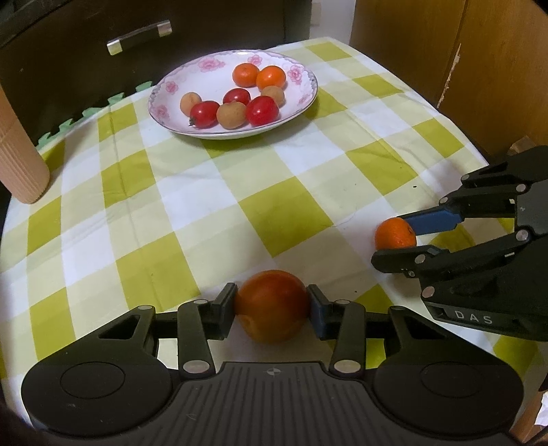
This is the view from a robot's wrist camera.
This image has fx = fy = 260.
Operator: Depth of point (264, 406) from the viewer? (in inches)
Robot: Maybe 1.9 in.
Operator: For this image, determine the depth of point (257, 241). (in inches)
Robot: Looks like 7.5 in.
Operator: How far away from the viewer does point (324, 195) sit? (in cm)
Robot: I'd estimate 21.2 cm.
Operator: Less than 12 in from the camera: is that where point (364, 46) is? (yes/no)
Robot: no
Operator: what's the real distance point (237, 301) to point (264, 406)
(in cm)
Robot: It's about 8.7 cm.
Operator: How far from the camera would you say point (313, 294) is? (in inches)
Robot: Maybe 5.1 in.
